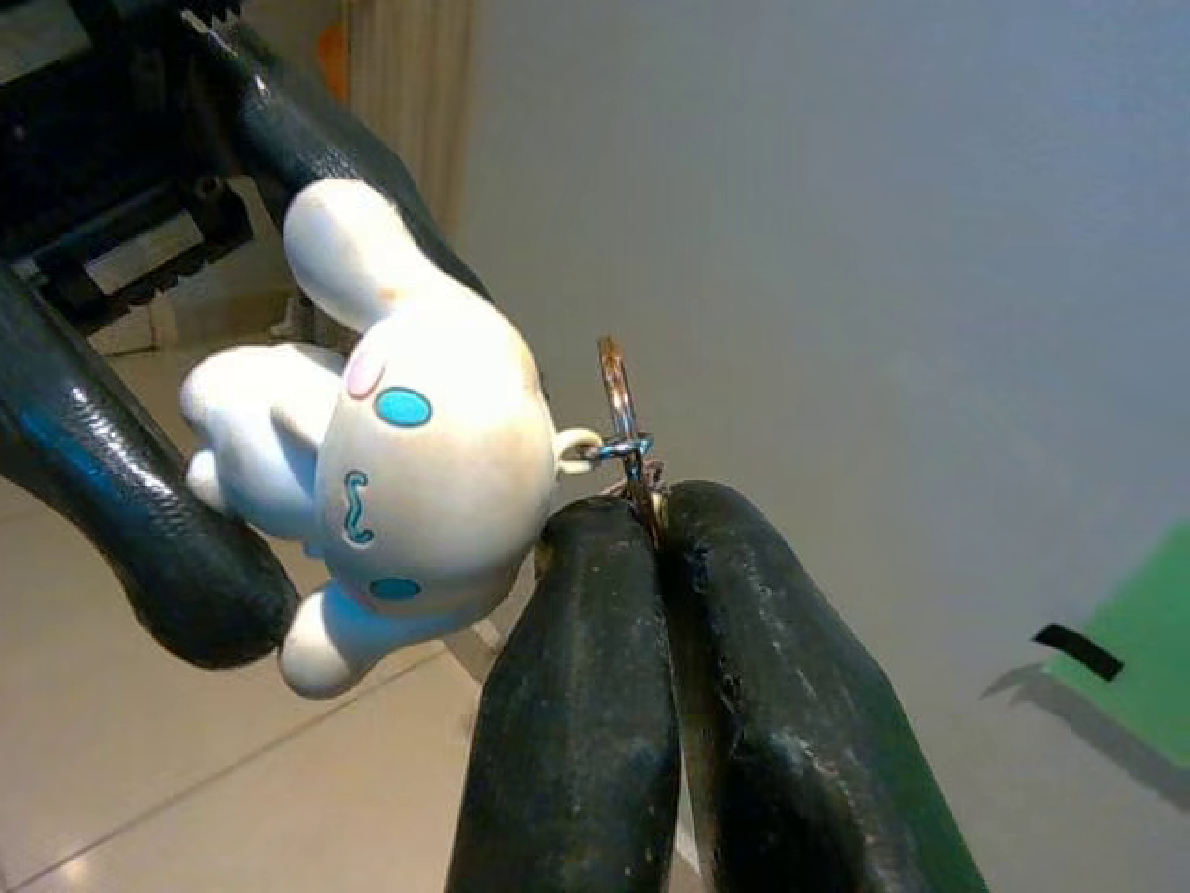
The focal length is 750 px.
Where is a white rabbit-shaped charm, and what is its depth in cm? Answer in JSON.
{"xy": [400, 466], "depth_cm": 8.1}
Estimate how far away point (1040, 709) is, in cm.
46.0
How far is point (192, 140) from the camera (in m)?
0.13
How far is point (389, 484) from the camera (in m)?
0.08
